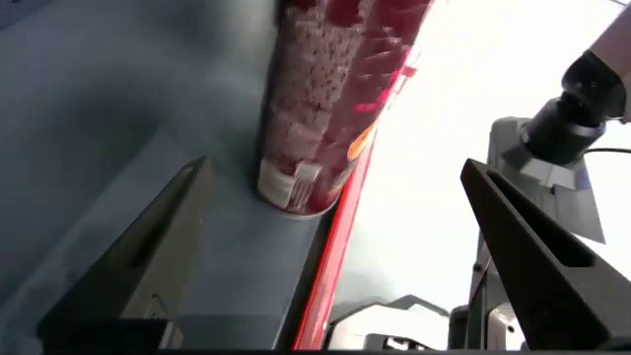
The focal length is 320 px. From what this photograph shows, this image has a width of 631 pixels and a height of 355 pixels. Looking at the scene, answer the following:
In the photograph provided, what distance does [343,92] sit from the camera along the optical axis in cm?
13.2

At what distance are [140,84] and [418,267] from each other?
1139 mm

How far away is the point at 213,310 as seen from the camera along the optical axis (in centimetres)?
18.2

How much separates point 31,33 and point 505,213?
361 mm

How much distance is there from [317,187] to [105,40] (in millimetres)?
241

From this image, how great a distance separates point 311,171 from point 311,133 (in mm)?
28

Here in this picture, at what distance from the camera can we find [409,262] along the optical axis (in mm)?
1205

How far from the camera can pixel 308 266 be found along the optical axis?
20.9cm

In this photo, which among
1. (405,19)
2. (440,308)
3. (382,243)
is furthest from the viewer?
(382,243)

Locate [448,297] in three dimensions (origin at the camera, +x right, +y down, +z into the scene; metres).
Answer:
(0.451, 0.387, 1.099)

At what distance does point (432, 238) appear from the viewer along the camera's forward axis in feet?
4.198

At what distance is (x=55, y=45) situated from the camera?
0.262 m

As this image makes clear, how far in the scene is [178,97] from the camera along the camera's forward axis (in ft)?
0.857

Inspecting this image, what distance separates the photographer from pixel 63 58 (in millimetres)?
256

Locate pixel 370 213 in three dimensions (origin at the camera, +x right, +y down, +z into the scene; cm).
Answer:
(22.3, 12.3, 132.4)

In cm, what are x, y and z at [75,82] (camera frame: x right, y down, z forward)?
(-18.5, -7.8, 24.6)

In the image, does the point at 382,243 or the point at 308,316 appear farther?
the point at 382,243

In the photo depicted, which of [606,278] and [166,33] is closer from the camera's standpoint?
[606,278]

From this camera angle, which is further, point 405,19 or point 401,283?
point 401,283

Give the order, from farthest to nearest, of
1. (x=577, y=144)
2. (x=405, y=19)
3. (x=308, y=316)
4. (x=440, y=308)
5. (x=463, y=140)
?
1. (x=463, y=140)
2. (x=440, y=308)
3. (x=577, y=144)
4. (x=308, y=316)
5. (x=405, y=19)

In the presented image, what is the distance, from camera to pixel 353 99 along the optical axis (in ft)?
0.442

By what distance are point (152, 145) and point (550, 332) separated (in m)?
0.241

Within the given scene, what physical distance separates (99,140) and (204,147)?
7.1 centimetres
